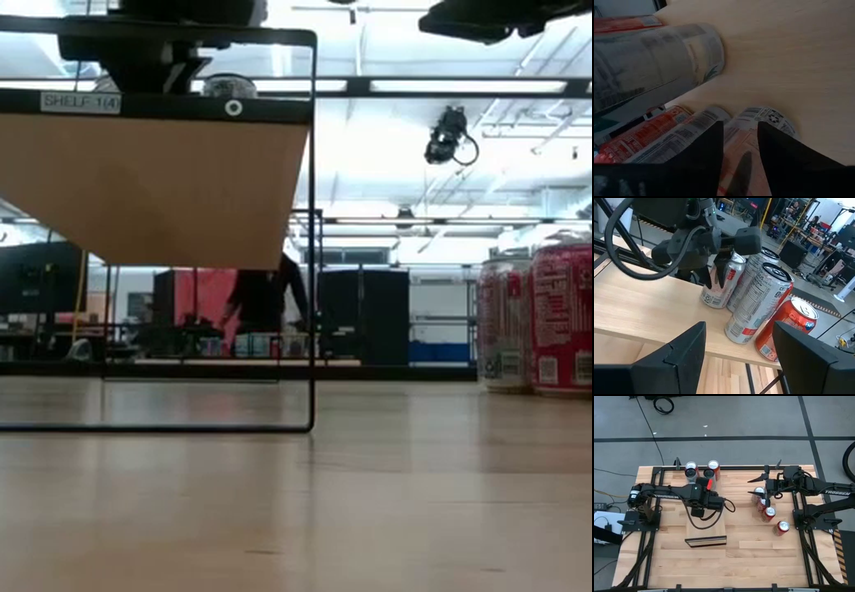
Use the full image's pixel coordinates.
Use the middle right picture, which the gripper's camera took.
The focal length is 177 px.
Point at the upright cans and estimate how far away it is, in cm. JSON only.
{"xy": [754, 301], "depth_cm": 30.2}
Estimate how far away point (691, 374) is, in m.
0.075
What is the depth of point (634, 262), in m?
0.628
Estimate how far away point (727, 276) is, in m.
0.351
